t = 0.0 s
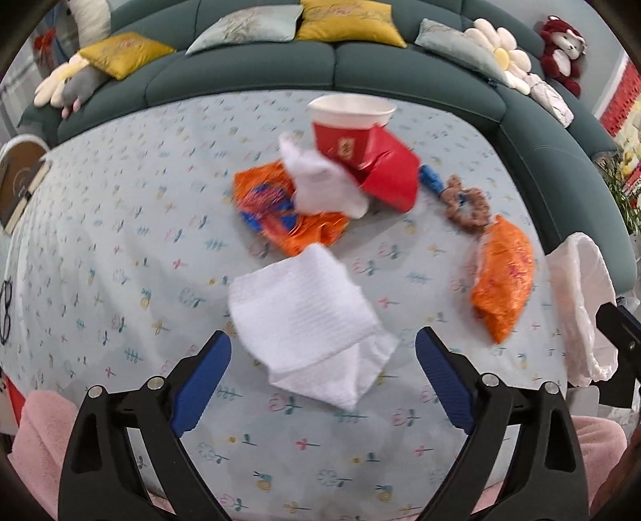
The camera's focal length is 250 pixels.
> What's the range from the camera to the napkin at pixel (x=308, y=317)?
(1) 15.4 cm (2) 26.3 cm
(1)
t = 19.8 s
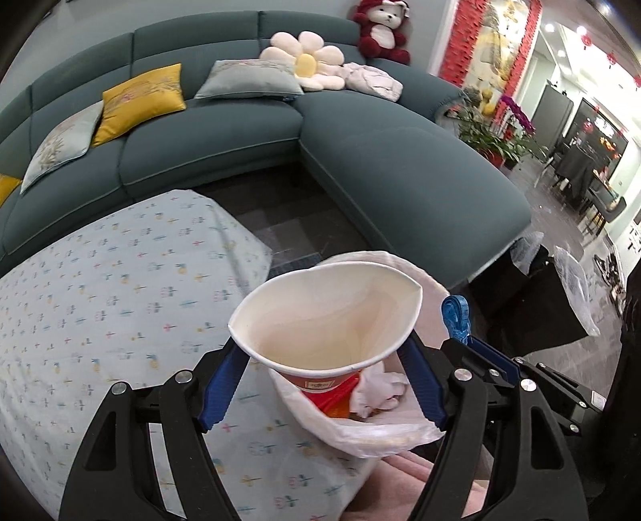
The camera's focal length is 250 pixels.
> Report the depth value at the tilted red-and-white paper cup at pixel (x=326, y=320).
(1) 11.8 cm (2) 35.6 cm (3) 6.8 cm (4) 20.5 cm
(1)
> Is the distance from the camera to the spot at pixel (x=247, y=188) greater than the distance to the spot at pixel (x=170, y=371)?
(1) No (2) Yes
(2)
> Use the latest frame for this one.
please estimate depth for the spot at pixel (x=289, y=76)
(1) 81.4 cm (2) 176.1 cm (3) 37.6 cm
(1)
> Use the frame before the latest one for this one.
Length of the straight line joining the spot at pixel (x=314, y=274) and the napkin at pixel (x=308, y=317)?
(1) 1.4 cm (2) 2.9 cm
(2)
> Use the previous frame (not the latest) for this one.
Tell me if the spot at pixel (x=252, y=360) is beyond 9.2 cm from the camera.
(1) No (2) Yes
(2)
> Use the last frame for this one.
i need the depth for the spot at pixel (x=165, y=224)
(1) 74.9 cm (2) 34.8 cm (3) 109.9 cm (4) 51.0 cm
(2)
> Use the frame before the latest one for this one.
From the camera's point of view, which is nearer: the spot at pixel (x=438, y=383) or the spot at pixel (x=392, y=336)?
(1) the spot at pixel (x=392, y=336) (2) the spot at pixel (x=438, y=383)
(2)
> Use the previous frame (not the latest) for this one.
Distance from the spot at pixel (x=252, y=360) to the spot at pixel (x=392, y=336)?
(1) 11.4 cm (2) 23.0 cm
(1)
